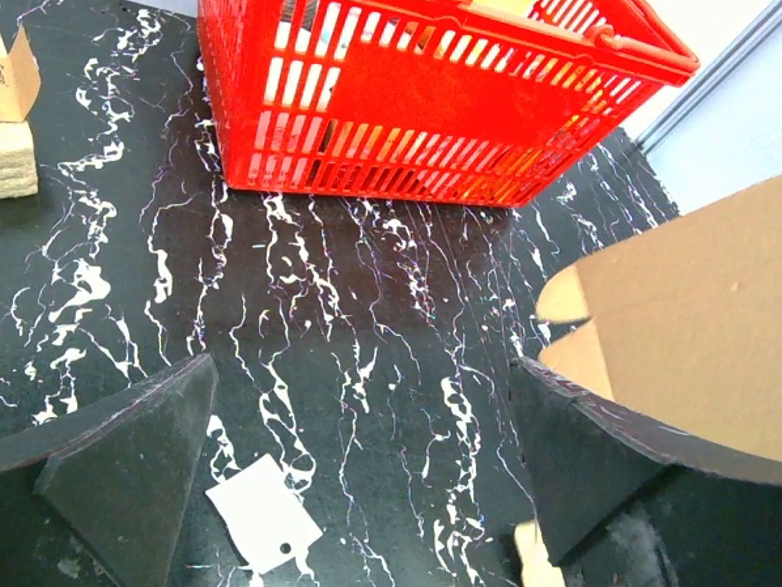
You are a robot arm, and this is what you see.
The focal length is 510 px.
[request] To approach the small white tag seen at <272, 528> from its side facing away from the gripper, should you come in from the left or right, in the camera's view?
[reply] Left
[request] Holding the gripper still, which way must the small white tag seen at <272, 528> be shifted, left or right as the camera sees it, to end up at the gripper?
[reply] Right
